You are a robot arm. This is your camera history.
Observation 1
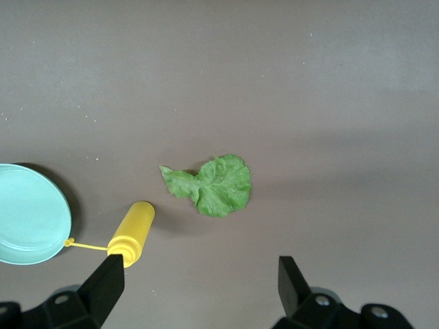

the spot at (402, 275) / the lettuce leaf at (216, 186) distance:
44 centimeters
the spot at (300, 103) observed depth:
46 centimeters
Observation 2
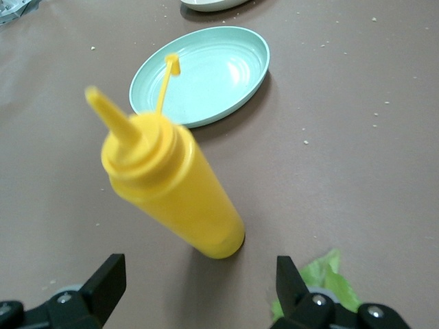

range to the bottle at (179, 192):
13 centimeters
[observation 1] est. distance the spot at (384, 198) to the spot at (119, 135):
51 centimeters
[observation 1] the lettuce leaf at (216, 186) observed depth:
49 centimeters
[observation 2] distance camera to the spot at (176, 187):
13 centimeters
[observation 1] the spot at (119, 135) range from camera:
47 centimeters
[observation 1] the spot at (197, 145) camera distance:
48 centimeters
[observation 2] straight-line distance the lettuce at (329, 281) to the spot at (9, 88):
68 centimeters
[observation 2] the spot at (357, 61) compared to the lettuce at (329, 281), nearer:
the lettuce at (329, 281)
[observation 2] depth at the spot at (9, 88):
55 centimeters
